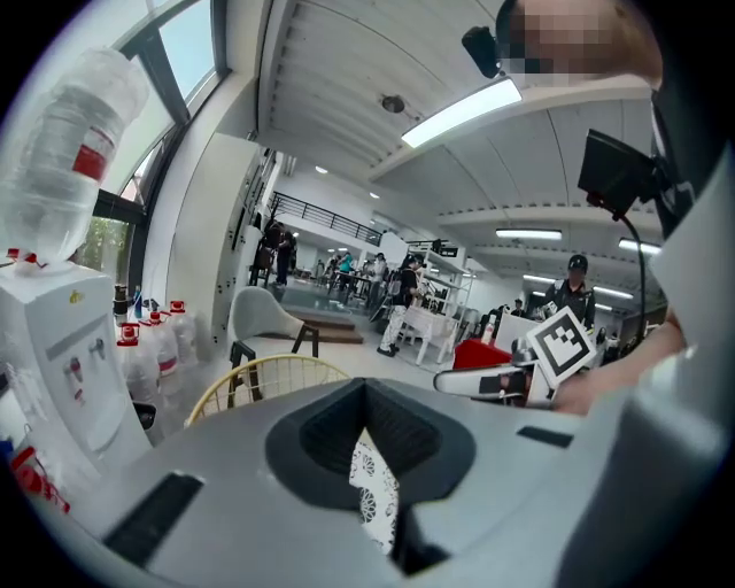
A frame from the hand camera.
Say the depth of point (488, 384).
approximately 0.16 meters
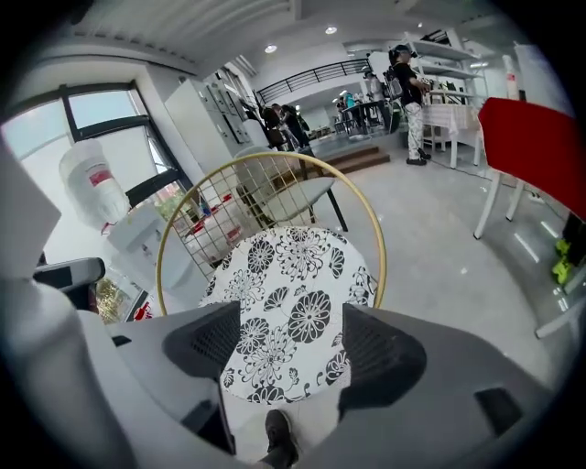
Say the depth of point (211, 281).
approximately 0.35 meters
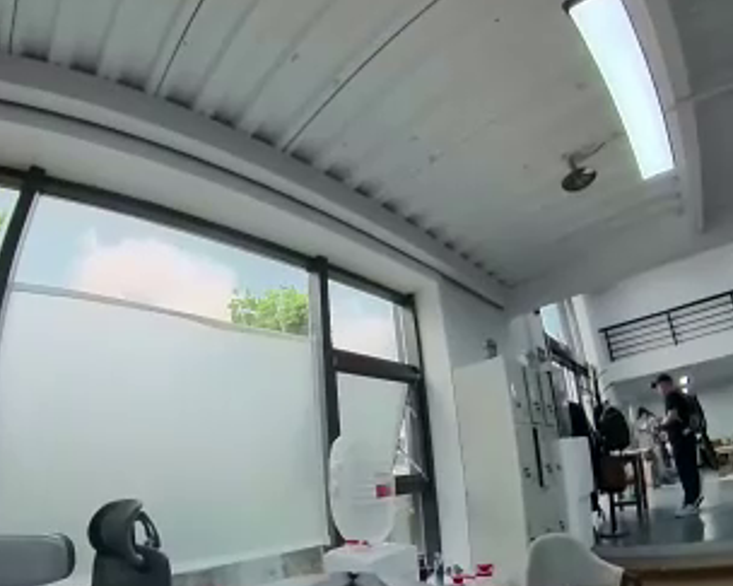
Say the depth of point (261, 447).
approximately 1.72 meters
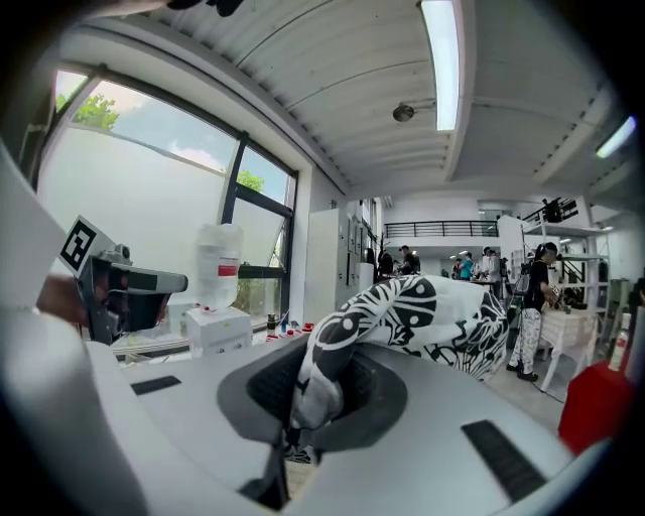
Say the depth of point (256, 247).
approximately 1.69 meters
